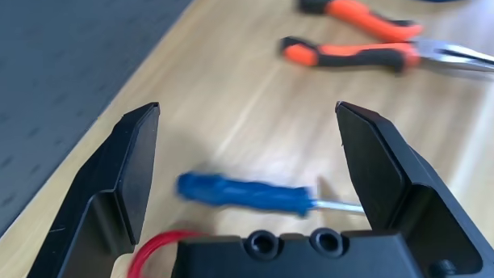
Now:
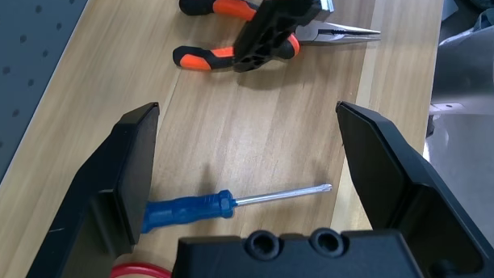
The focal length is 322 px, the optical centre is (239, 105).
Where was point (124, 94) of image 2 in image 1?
[222, 72]
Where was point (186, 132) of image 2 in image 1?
[275, 122]
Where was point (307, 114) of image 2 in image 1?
[411, 133]
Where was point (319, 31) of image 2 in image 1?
[439, 51]
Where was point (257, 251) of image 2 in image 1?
on the gripper
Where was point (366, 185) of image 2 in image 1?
on the gripper
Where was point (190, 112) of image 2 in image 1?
[283, 103]
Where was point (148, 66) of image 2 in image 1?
[252, 51]
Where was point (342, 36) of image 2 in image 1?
[465, 61]
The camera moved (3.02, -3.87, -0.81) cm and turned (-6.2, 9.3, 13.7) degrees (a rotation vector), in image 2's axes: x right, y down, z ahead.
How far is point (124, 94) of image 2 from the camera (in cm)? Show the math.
Same point in image 1: (222, 72)
Lens distortion: small
With the camera's turn undone = (222, 72) rotated by (6.2, -9.3, -13.7) degrees = (156, 47)
Disparity in y = 47 - 94 = -47 px
Pixels from centre = 47 - 105 = -58 px
Depth = (focal length · move down - pixels from centre · move ahead) / disparity = (322 · (-3.87) - (-58) · (-0.81)) / (-47) = (-1246.14 - 46.98) / (-47) = -1293.12 / (-47) = 27.5 cm
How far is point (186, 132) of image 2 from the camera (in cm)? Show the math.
Same point in image 1: (275, 122)
Lens distortion: small
With the camera's turn undone = (275, 122) rotated by (6.2, -9.3, -13.7) degrees = (222, 85)
Disparity in y = 85 - 132 = -47 px
Pixels from centre = 85 - 105 = -20 px
Depth = (focal length · move down - pixels from centre · move ahead) / disparity = (322 · (-3.87) - (-20) · (-0.81)) / (-47) = (-1246.14 - 16.2) / (-47) = -1262.34 / (-47) = 26.9 cm
